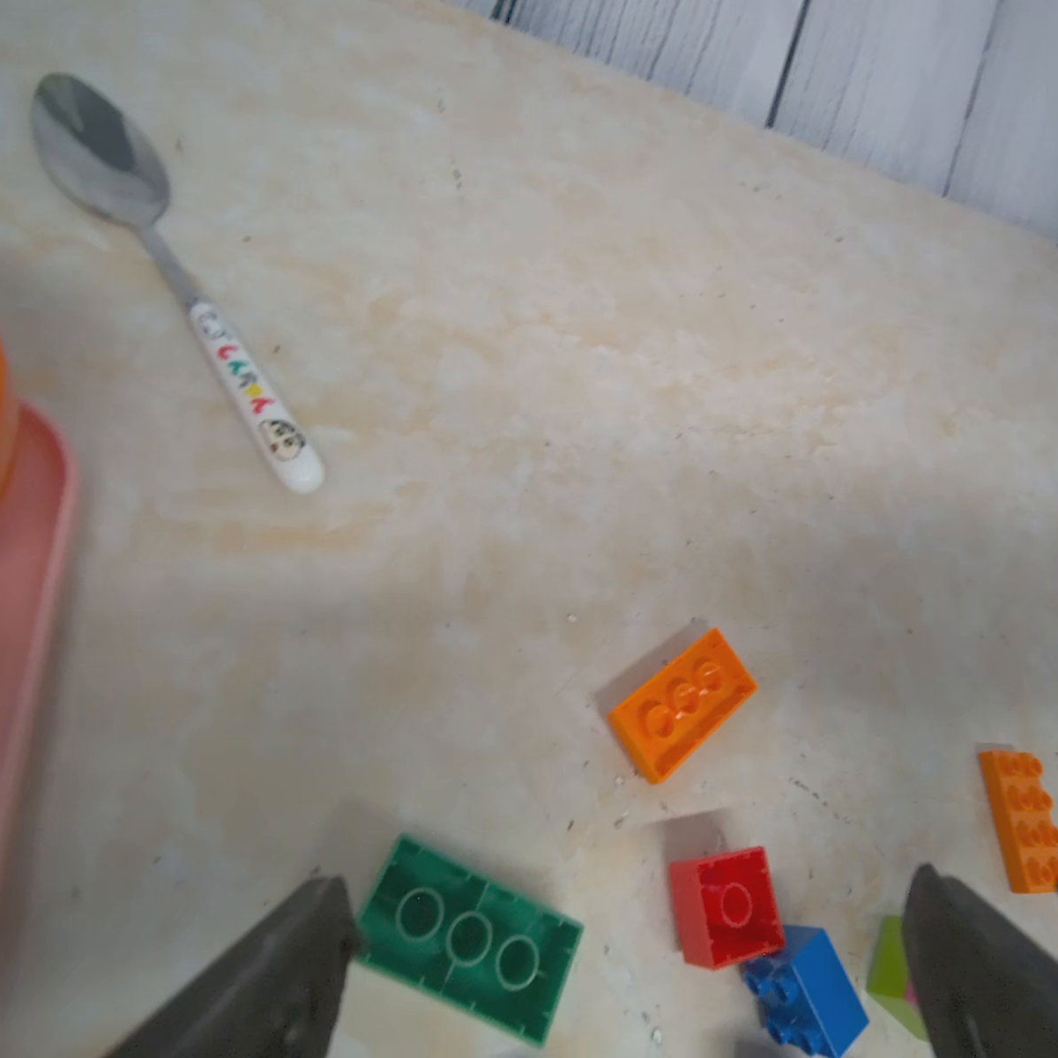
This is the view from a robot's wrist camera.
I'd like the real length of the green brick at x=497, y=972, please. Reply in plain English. The estimated length of the green brick at x=497, y=972 is 6.3 centimetres.
